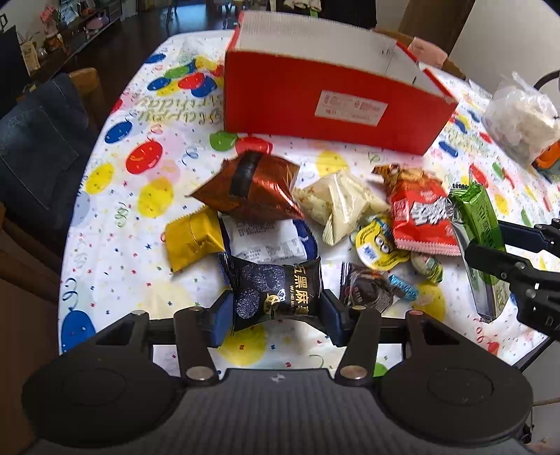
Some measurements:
Please tell me the depth of point (139, 353) as seen from the camera. In centimetres, please. Round it.
Answer:
~6 centimeters
Point (406, 139) is less than 20 centimeters from camera, true? (Y/N)
Answer:
N
Give me the range from the camera to point (284, 19). In centimetres, please. Round it.
Answer:
~32 centimeters
From where this photo was taken, how far away is point (160, 317) (centimetres)? Round it.
Answer:
~18 centimeters
Estimate how far from the lens point (291, 99) is. In centimetres, please. Round it.
Answer:
~25 centimeters
distance camera point (300, 137)
In centimetres, please. Round it.
Answer:
~30 centimeters
